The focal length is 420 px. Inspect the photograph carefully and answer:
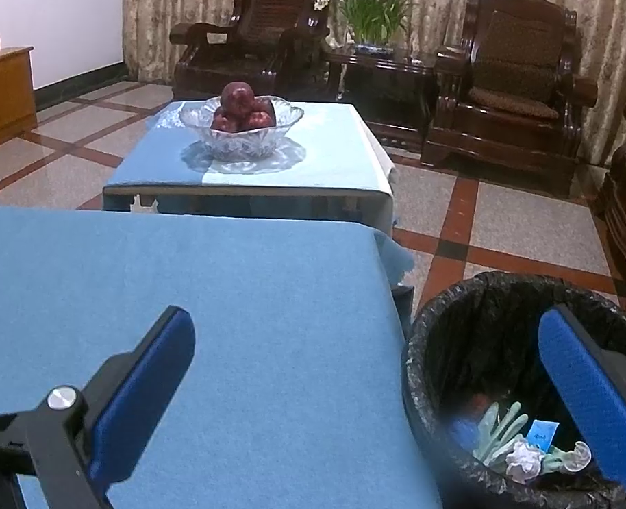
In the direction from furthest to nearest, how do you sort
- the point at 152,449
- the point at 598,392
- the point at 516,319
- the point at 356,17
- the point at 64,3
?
the point at 64,3 > the point at 356,17 > the point at 516,319 > the point at 152,449 > the point at 598,392

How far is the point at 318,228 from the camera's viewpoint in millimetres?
656

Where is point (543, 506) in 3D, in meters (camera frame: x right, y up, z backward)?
(0.175, -0.215, -0.260)

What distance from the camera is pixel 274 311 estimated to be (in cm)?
50.6

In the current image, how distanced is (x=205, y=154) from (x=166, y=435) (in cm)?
65.2

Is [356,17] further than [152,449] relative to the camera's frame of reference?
Yes

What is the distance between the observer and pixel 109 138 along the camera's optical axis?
90.26 inches

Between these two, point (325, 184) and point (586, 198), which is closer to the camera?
point (325, 184)

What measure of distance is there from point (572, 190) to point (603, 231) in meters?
0.457

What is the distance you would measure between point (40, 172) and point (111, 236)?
5.769ft

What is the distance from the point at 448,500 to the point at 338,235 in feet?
1.368

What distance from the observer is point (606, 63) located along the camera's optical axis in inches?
78.28

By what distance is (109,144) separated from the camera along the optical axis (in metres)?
2.213

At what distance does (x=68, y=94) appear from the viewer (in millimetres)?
3042

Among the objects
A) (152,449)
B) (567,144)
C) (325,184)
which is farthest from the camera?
(567,144)

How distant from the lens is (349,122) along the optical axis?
109.7cm

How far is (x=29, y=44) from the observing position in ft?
8.112

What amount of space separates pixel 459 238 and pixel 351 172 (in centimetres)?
88.3

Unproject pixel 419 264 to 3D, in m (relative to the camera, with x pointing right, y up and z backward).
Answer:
(0.362, -0.039, -1.411)

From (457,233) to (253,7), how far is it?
7.110 ft

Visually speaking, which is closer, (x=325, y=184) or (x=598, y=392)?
(x=598, y=392)

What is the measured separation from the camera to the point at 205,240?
0.618 m

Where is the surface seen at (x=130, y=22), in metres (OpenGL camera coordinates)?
(-1.805, 2.079, -3.264)
